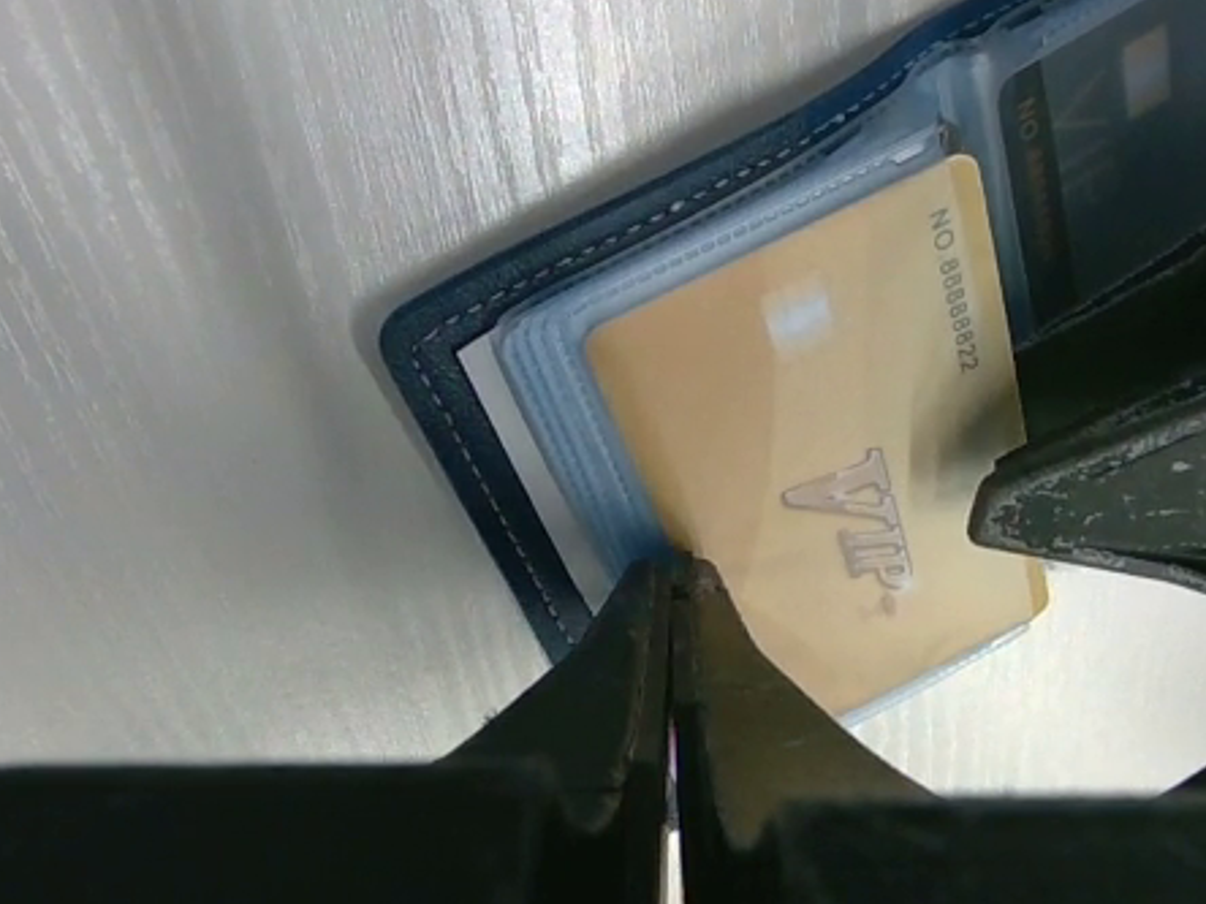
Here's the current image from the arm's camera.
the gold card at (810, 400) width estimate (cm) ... 5.3
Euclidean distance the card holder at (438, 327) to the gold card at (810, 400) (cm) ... 4.9
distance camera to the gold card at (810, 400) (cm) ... 14.0
